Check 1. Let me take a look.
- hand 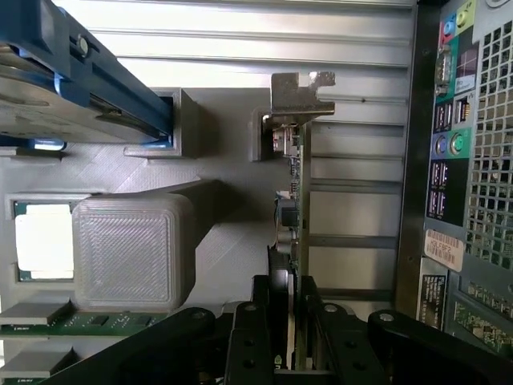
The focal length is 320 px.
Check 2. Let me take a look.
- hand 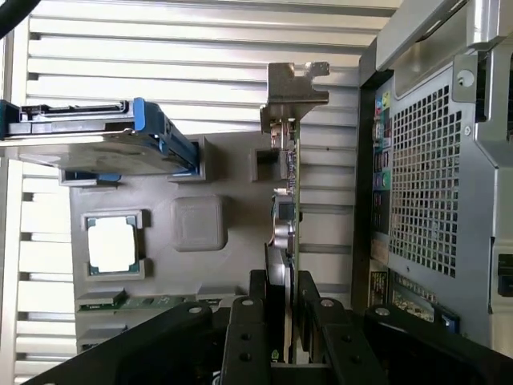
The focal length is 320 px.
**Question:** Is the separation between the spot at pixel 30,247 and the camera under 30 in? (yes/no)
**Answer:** Yes

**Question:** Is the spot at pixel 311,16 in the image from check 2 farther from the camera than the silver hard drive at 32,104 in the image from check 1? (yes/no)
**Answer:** Yes

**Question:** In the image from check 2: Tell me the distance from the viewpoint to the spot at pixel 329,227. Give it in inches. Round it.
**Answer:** 12 in

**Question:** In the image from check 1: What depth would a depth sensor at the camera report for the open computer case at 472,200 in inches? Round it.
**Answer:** 6 in

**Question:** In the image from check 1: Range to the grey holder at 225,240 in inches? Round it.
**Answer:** 9 in

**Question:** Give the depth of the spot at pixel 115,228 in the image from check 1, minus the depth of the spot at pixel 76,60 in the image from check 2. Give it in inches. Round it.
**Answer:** -9 in

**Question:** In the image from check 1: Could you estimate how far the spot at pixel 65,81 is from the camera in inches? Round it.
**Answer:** 3 in

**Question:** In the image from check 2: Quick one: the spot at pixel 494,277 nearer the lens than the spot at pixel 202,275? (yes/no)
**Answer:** Yes

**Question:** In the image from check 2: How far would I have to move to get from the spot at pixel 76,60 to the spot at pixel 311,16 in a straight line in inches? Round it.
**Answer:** 9 in

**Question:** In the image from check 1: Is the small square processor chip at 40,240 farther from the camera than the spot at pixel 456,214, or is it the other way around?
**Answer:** The small square processor chip at 40,240

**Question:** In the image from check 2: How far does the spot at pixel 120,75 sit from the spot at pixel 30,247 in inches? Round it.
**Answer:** 8 in

